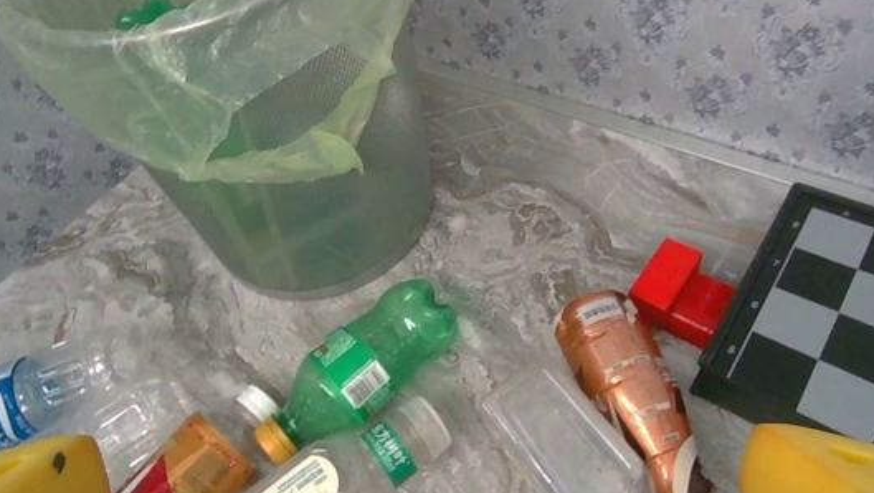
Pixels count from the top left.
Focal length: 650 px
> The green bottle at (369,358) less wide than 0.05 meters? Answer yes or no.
No
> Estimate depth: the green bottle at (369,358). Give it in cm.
44.0 centimeters
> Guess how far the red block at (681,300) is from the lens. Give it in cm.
46.2 centimeters
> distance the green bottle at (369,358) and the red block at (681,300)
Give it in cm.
22.7 centimeters
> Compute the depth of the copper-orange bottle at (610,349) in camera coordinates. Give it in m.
0.406 meters
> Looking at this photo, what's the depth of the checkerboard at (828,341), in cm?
40.4 centimeters
